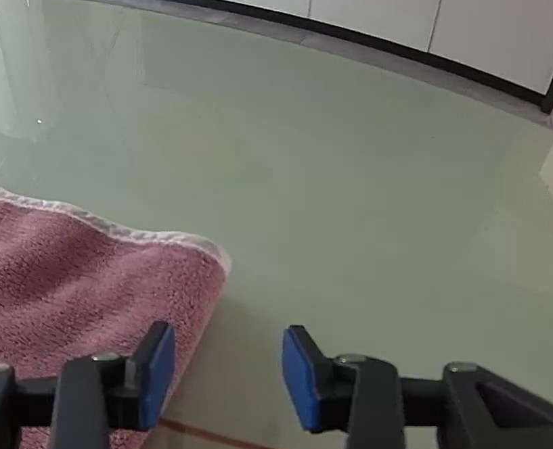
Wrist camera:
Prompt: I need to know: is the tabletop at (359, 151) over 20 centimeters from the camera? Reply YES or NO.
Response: YES.

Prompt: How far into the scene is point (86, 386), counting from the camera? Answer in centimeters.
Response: ~7.4 centimeters.

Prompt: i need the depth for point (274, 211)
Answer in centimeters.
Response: ~25.7 centimeters.

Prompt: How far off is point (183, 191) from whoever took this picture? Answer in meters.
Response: ~0.261 meters.

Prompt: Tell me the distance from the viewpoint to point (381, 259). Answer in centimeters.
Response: ~24.2 centimeters.

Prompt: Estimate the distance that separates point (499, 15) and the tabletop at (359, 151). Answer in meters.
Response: ~1.171 meters.

